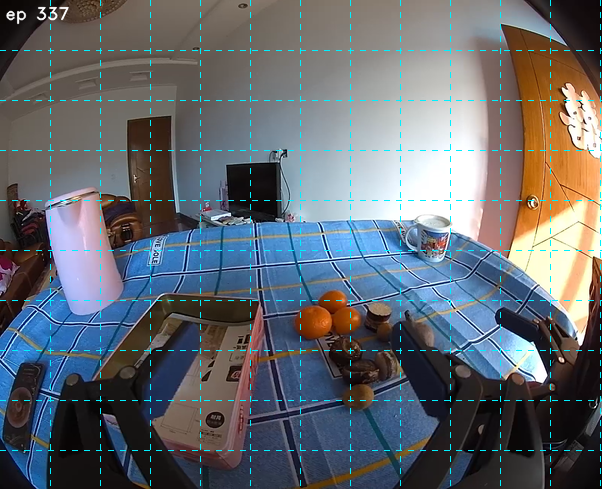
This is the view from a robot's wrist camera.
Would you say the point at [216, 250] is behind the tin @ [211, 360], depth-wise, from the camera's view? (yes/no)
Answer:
yes
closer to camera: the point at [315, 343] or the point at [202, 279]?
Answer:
the point at [315, 343]
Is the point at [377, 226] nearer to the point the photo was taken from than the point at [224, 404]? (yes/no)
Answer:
no
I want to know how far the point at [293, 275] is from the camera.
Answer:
approx. 43.7 centimetres
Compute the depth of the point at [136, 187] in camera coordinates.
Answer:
approx. 330.5 centimetres
